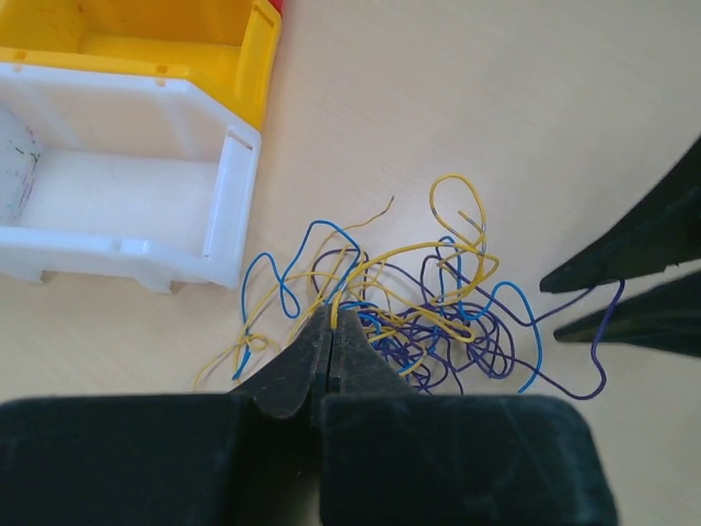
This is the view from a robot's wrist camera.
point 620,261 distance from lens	20 centimeters.
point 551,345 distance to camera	31 centimeters.
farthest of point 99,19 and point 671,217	Point 99,19.
